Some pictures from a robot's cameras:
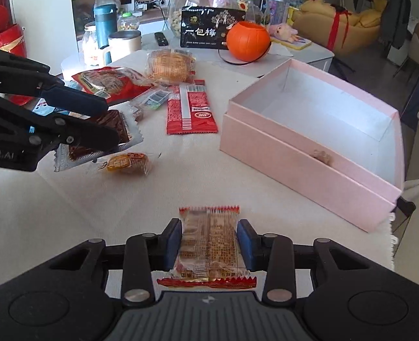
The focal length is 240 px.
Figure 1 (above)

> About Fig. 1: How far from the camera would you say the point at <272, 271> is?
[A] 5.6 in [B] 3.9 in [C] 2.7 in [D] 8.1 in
C
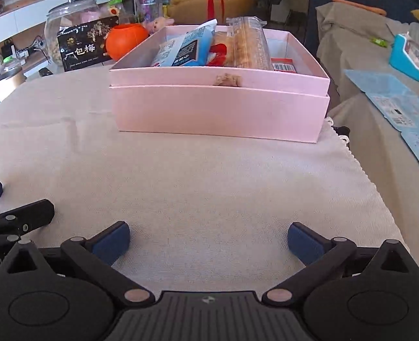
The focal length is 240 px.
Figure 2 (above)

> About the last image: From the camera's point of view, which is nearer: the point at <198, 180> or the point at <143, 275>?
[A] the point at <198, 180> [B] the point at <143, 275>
B
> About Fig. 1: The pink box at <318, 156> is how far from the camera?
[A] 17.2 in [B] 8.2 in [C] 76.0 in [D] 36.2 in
B
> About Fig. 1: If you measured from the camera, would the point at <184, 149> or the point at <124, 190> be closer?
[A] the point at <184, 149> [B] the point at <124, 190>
B
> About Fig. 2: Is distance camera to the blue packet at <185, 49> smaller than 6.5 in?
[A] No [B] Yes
A
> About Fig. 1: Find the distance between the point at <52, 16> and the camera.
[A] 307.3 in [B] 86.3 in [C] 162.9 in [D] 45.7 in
D
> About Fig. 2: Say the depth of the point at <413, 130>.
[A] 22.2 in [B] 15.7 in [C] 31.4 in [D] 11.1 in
B
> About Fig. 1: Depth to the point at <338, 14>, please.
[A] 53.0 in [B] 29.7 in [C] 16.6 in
A
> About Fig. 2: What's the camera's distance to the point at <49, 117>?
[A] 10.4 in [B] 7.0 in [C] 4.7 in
A
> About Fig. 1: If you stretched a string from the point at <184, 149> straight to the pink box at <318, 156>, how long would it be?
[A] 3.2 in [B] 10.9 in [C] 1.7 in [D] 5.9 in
D
